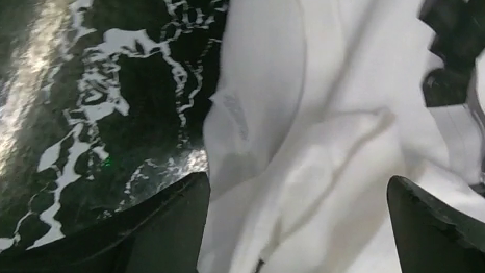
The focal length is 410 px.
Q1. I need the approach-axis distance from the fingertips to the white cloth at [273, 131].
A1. about 5.8 centimetres

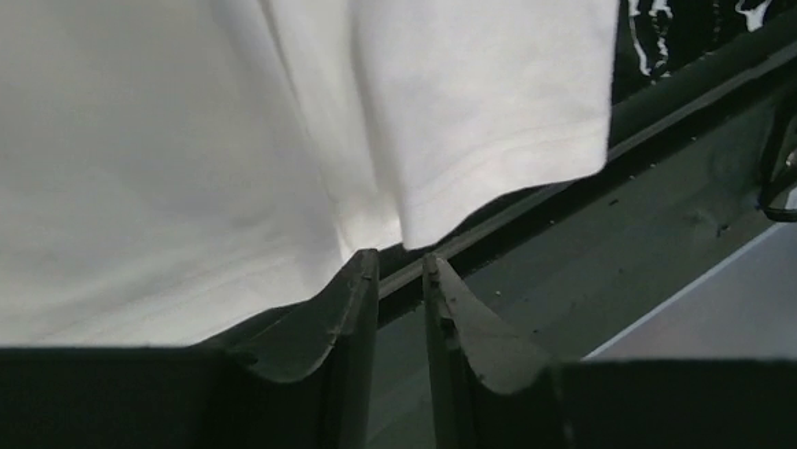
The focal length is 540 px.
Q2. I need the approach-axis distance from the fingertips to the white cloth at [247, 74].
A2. about 2.6 centimetres

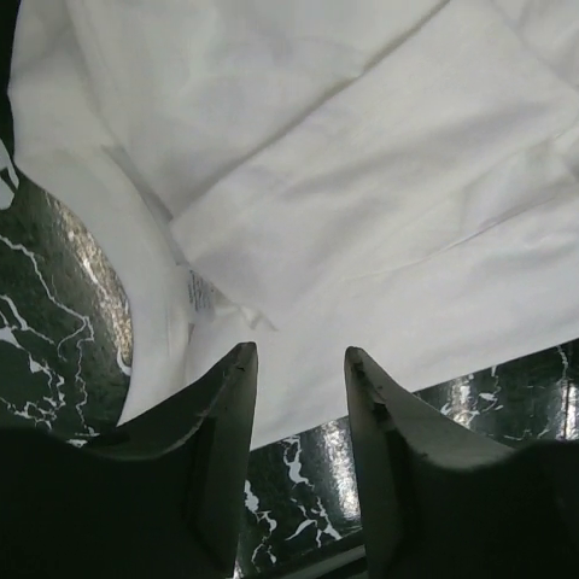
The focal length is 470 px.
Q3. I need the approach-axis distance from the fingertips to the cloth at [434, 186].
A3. about 11.0 centimetres

